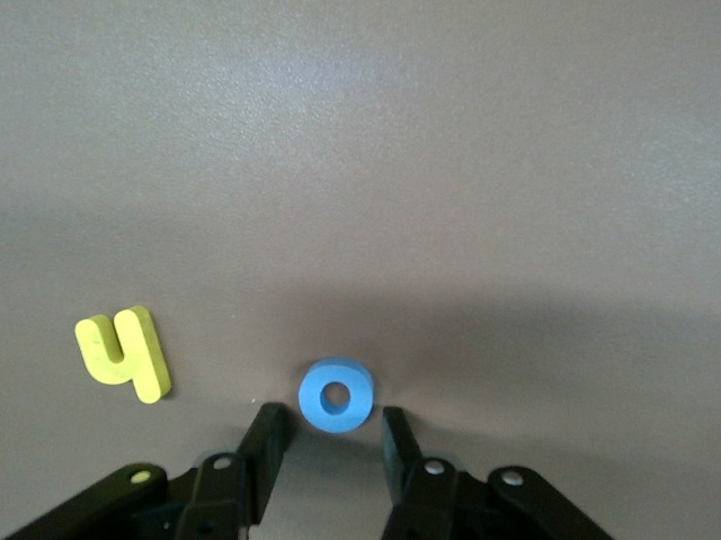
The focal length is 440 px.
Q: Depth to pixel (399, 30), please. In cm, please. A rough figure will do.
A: The depth of pixel (399, 30) is 14 centimetres.
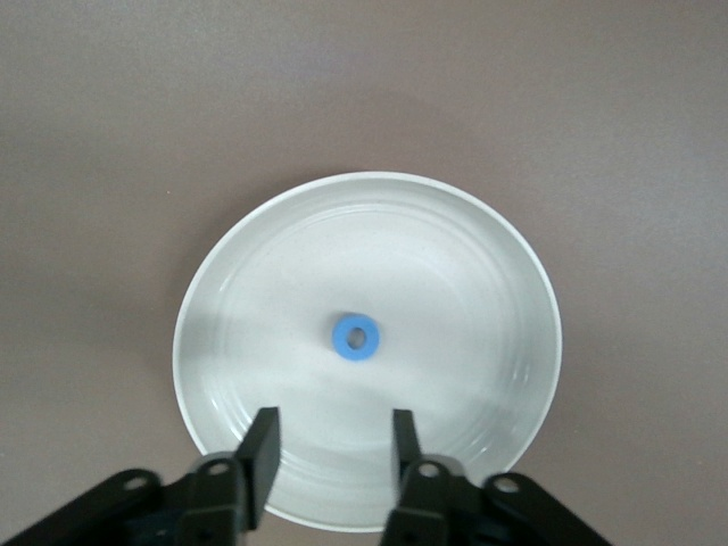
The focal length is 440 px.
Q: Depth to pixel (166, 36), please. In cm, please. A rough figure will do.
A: The depth of pixel (166, 36) is 20 centimetres.
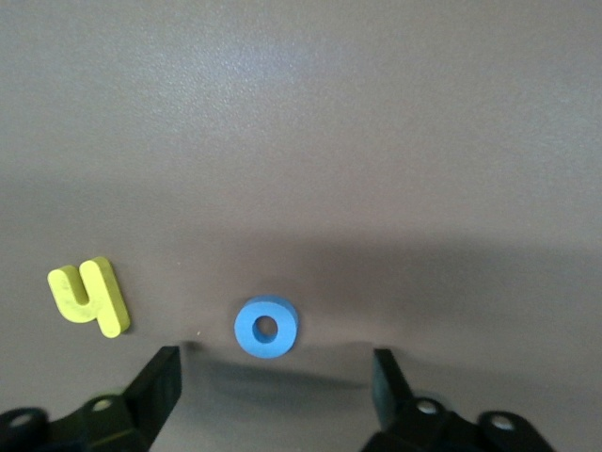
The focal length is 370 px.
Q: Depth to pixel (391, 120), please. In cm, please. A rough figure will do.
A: The depth of pixel (391, 120) is 14 centimetres.
